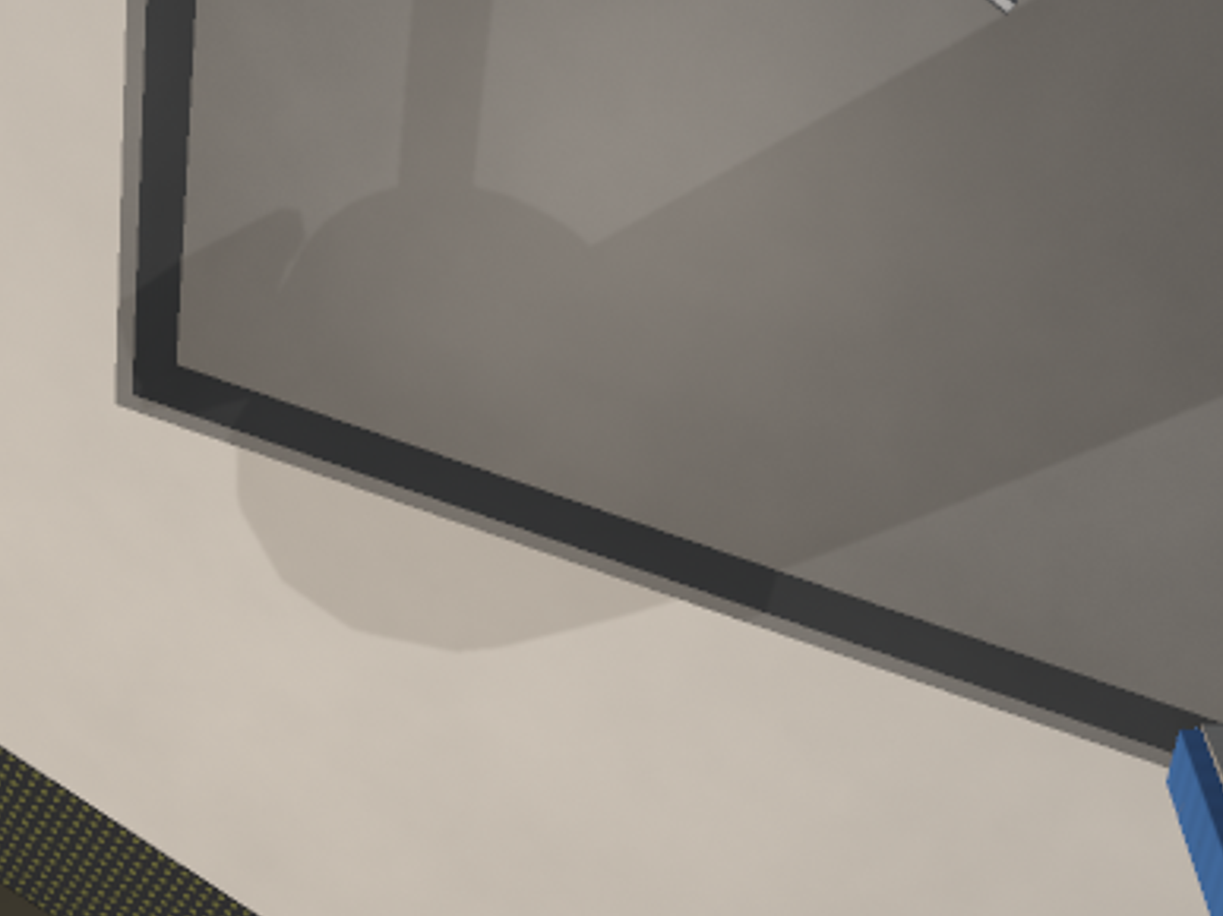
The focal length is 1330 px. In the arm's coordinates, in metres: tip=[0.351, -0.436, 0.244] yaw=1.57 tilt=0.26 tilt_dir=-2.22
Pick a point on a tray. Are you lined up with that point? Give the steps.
Tray: at (899, 210)
Spot straight below the gripper: (869, 138)
Offset right in the picture ≈ 0.007 m
Offset up in the picture ≈ -0.015 m
Picture right, in the arm's axes = (cos(yaw), sin(yaw)) = (cos(1.57), sin(1.57)) = (0.001, 1.000)
Picture up, in the arm's axes = (-sin(yaw), cos(yaw)) = (-1.000, 0.001)
Move = offset right · picture right + offset up · picture up = 0.007 · (0.001, 1.000) + (-0.015) · (-1.000, 0.001) = (0.015, 0.007) m
Goal = tip + move = (0.351, -0.436) + (0.015, 0.007) = (0.366, -0.429) m
Distance to move = √(0.015² + 0.007²) = 0.017 m
Lined up (within 0.02 m)? 0.017 < 0.02, so yes
